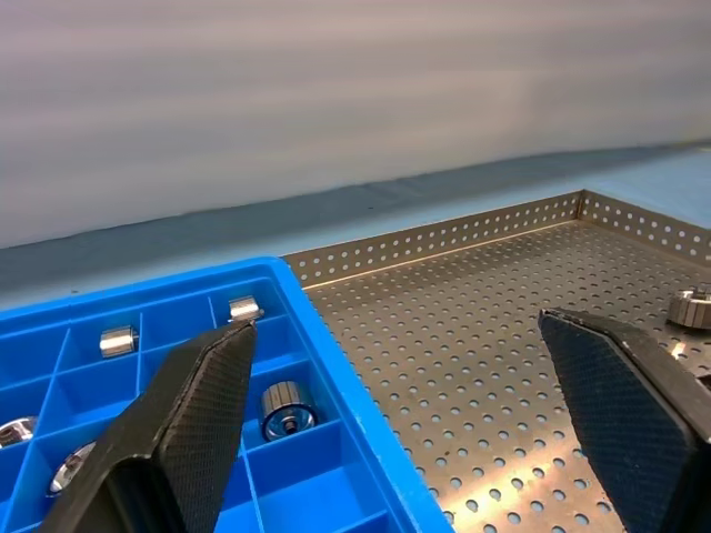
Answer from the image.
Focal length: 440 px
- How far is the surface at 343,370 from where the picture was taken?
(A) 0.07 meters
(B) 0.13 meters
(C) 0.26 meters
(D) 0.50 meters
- C
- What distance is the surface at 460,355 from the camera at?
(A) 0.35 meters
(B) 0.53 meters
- A
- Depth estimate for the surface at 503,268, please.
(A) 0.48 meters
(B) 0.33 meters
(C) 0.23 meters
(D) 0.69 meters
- A
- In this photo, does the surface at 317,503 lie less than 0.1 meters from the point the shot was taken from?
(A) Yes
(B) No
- B
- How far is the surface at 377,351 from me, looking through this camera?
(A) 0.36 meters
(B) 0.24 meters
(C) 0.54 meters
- A
